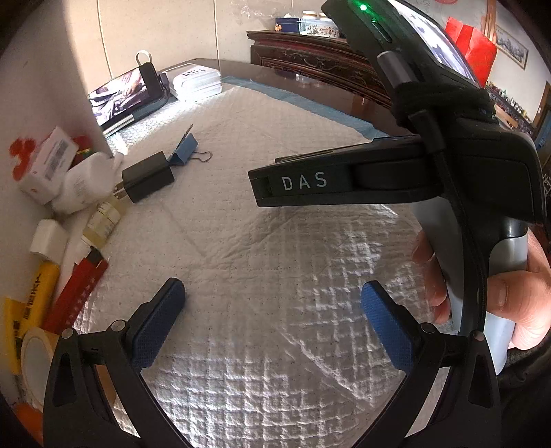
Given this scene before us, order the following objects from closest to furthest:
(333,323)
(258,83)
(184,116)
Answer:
(333,323) < (184,116) < (258,83)

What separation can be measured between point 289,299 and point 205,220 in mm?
75

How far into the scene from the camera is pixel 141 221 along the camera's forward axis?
5.37 inches

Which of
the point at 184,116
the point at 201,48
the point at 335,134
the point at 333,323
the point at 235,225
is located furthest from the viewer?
the point at 201,48

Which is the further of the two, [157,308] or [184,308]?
[184,308]

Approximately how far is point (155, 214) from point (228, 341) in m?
0.10

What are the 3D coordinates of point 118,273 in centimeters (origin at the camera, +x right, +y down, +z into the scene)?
(-10.3, 3.2, 11.2)

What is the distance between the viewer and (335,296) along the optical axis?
109 mm

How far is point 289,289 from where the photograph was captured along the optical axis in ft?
0.36

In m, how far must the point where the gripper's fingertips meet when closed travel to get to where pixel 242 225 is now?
0.04

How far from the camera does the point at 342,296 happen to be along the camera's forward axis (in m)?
0.11

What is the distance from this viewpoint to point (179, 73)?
0.25 m

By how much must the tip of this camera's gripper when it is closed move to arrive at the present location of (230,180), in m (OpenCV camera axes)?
(-0.033, -0.069, 0.029)

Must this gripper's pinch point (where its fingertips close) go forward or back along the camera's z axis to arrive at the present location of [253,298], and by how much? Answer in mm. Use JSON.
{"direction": "back", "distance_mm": 22}

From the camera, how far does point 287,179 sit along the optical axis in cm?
8.4

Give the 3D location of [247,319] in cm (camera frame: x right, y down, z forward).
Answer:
(-1.3, 4.9, 10.1)

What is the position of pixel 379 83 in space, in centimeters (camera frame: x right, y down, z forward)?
(27.9, -37.1, 41.4)

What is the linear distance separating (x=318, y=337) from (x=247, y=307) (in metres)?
0.04

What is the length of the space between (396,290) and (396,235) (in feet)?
0.13

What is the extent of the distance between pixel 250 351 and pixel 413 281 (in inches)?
4.18

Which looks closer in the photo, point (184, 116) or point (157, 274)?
point (157, 274)

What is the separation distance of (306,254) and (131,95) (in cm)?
31.0

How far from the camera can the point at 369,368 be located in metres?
0.08

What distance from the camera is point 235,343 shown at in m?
0.09

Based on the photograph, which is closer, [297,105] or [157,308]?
[157,308]

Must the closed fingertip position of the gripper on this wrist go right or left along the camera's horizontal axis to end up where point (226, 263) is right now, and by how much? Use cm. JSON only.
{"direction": "left", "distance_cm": 2.7}

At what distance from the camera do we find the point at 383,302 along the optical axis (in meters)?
0.08
